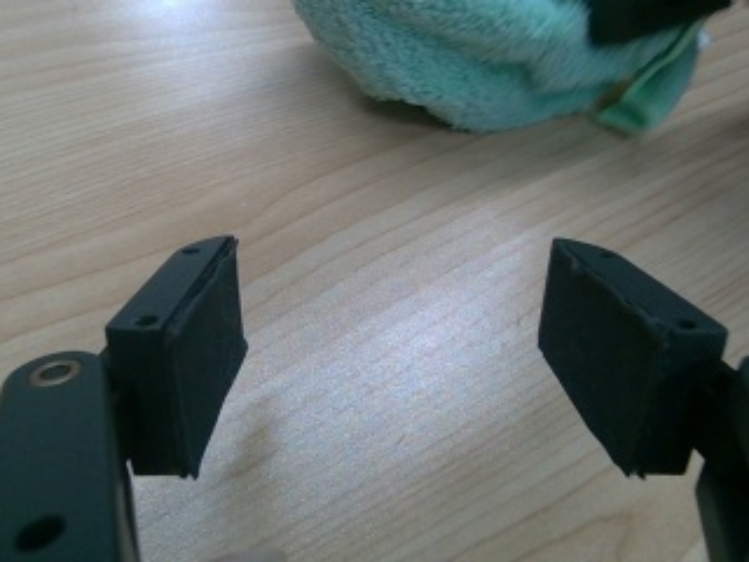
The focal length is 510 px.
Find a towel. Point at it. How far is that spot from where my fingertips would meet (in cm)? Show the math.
Where the fingertips would meet: at (382, 259), depth ≈ 10.8 cm
Towel: at (492, 62), depth ≈ 16.4 cm
Forward = object depth − fingertip depth = 16.4 − 10.8 = 5.6 cm
Right of the fingertips ≈ 3.8 cm
Down from the fingertips ≈ -6.6 cm
Distance = √(forward² + right² + down²) = √(5.6² + 3.8² + (-6.6)²) = 9.5 cm
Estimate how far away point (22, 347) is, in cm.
13.3
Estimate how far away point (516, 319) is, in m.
0.148
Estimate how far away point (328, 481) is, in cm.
12.1
